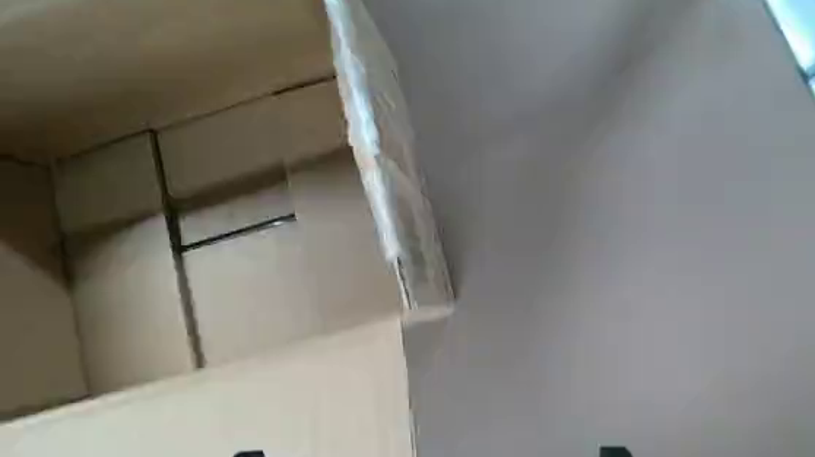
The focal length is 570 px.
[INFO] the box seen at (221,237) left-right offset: left: 21.1 cm
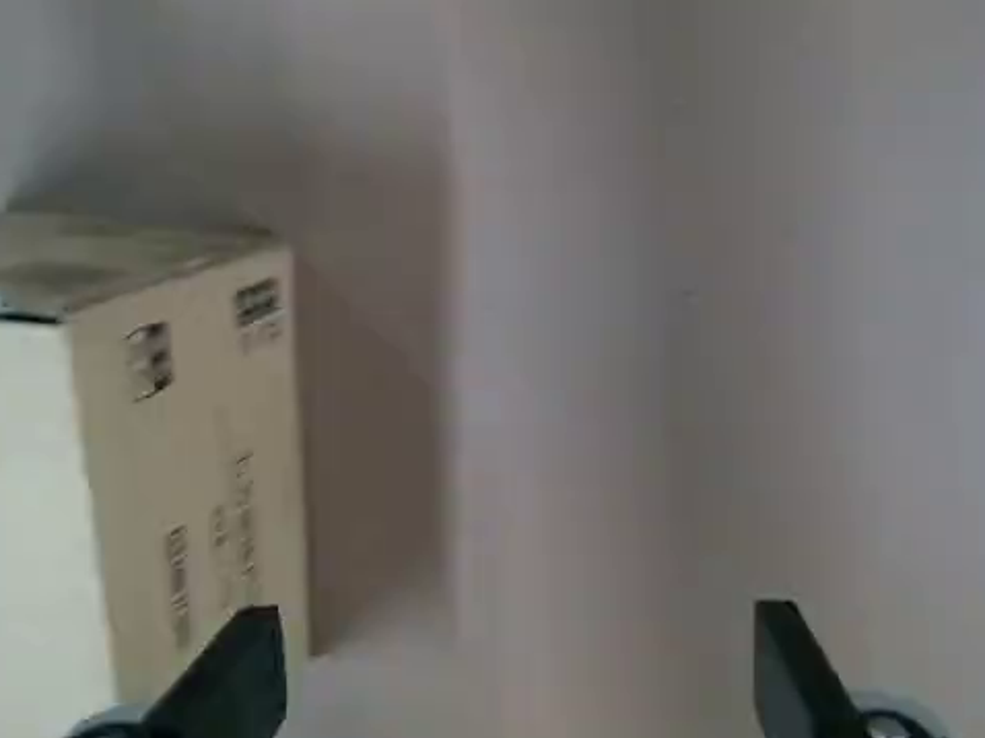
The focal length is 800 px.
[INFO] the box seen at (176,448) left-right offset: left: 20.9 cm
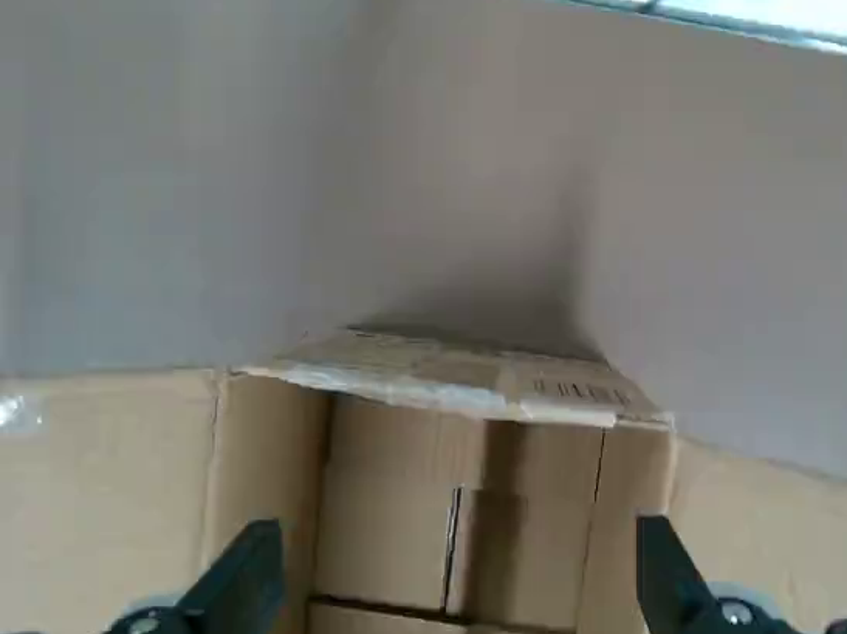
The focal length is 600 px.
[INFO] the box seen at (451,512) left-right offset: left: 3.1 cm
